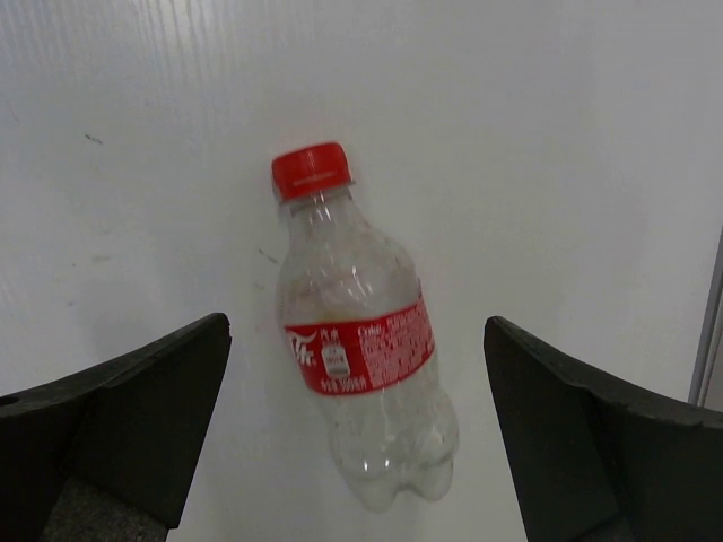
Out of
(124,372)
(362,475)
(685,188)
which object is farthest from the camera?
(685,188)

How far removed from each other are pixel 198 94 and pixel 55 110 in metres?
0.050

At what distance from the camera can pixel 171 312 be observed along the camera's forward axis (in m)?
0.194

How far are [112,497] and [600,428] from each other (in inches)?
3.57

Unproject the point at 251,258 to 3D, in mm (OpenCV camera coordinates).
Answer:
(-54, -4, 198)

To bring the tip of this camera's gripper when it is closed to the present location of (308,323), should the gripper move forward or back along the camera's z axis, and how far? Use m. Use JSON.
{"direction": "forward", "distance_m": 0.023}

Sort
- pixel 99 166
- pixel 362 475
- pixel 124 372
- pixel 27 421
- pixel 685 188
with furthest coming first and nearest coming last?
pixel 685 188 → pixel 362 475 → pixel 99 166 → pixel 124 372 → pixel 27 421

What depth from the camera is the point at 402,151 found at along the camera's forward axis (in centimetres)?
20.7

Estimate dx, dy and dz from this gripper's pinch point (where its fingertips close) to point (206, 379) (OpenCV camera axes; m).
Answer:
(-0.043, 0.014, -0.018)

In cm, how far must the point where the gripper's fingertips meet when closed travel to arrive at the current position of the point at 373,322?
1.7

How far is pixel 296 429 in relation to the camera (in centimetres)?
23.3

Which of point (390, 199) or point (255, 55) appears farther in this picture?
point (390, 199)

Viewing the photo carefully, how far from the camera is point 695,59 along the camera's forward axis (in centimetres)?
24.5

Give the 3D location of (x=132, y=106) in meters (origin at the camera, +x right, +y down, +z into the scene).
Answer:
(-0.091, -0.061, 0.167)

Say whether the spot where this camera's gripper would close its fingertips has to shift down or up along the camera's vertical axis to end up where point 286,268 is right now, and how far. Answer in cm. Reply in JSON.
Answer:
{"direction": "up", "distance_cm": 1.9}

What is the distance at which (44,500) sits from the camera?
0.225ft

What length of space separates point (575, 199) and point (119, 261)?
23.1 centimetres

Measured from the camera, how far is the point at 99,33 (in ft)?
0.516

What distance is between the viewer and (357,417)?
17.9 cm

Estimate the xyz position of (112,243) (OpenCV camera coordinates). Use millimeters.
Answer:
(-105, -10, 178)

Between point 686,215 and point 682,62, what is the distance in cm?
9.2

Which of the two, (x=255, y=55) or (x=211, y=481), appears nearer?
(x=255, y=55)

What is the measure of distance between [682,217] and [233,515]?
0.321 m

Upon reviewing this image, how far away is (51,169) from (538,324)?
252 mm

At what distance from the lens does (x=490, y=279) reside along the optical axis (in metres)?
0.244

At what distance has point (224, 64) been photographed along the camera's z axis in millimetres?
173

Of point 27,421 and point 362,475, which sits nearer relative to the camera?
point 27,421
